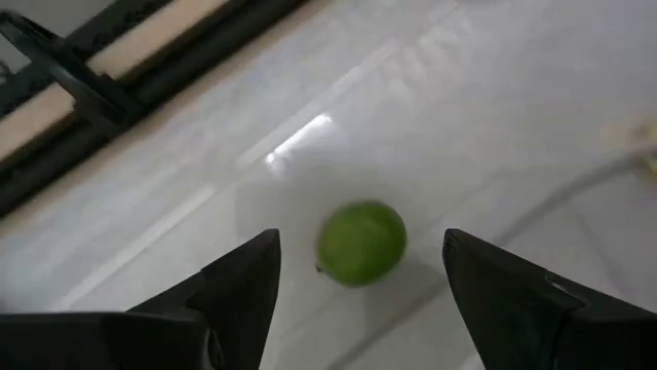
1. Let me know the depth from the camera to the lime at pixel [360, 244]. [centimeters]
17.9
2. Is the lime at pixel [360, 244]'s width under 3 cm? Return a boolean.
false
